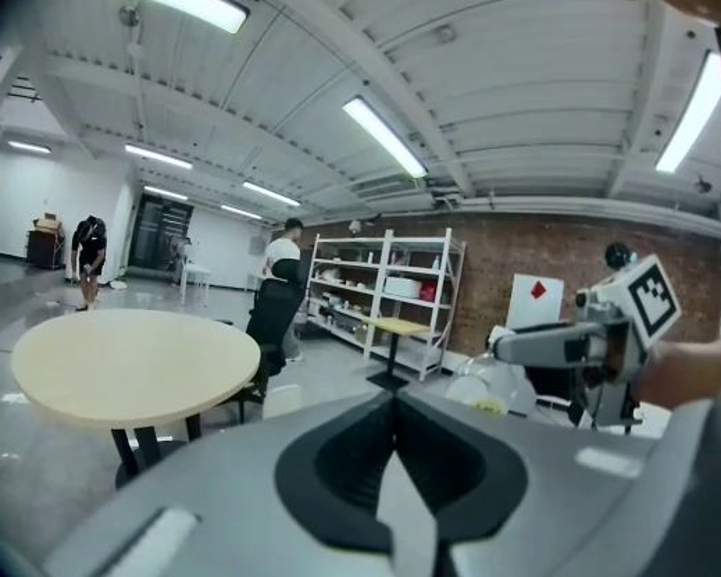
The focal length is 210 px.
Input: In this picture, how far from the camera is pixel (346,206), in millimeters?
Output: The depth of pixel (346,206) is 4730 millimeters.
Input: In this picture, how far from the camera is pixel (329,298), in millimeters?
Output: The depth of pixel (329,298) is 3972 millimeters.
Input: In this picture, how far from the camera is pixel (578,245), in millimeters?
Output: The depth of pixel (578,245) is 1697 millimeters.
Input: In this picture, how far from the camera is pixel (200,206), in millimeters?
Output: The depth of pixel (200,206) is 4889 millimeters.
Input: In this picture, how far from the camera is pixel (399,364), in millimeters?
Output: The depth of pixel (399,364) is 2812 millimeters.
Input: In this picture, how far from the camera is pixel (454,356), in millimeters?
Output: The depth of pixel (454,356) is 2674 millimeters.
